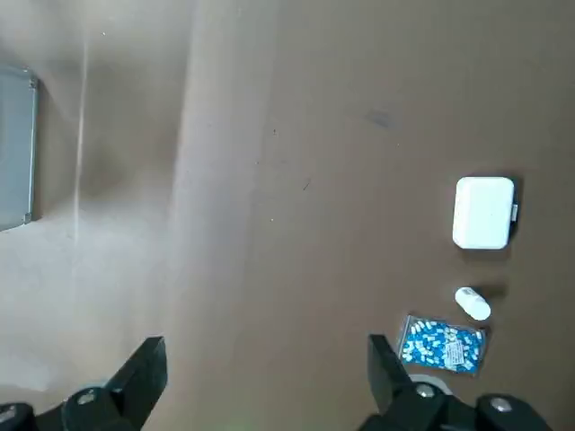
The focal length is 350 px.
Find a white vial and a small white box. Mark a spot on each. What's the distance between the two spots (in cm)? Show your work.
White vial: pixel (468, 298), depth: about 54.0 cm
Small white box: pixel (486, 211), depth: about 51.1 cm
Gap across the image: about 13.6 cm
Depth gap = 54.0 - 51.1 = 2.9 cm
Straight-line distance = sqrt(gap across the image^2 + depth gap^2) = sqrt(13.6^2 + 2.9^2) = 13.9 cm
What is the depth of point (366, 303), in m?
0.585
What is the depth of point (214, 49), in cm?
52.2
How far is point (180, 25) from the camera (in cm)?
51.8
